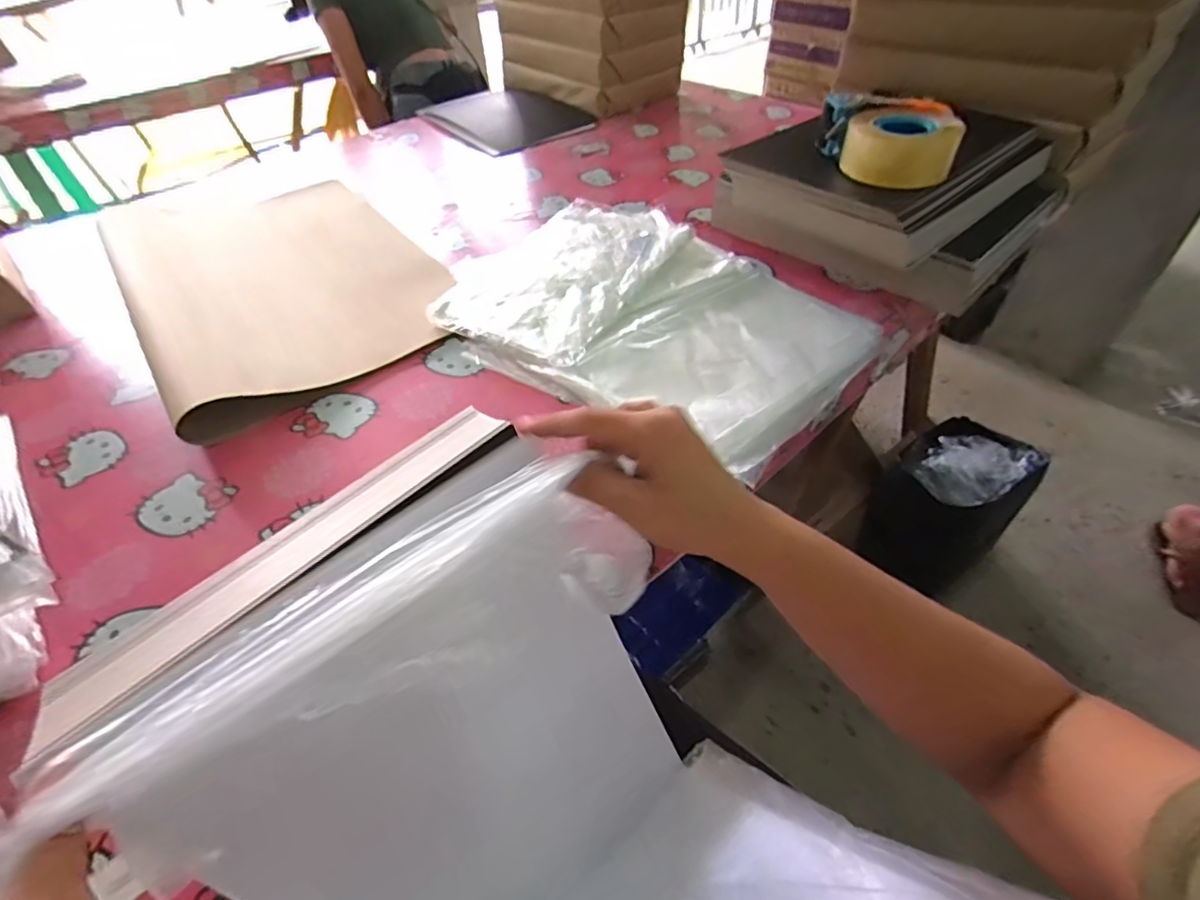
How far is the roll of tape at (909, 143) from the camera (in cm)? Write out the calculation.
Edges: (842, 145), (957, 151)
Actual size ≈ 14.2 cm
Size in pixels = sqrt((957 - 842)^2 + (151 - 145)^2) = 115 px
Focal length ≈ 570 px
Depth = focal length * actual size / size in pixels = 570 * 14.2 / 115 = 70.4 cm
